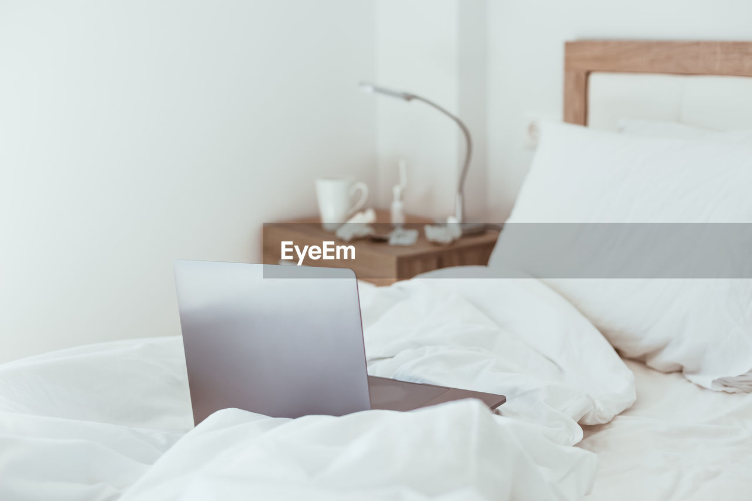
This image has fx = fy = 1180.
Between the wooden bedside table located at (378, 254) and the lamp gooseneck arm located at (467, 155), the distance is 0.35 m.
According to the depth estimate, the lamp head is 2.83 m from the camera.
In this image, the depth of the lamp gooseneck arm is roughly 2.87 m.
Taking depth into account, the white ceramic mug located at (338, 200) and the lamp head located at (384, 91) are 0.31 m apart.
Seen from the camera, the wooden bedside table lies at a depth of 2.73 m.
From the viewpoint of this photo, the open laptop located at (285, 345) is 1.84 m away.
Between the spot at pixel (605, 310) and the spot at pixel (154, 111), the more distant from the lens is the spot at pixel (154, 111).
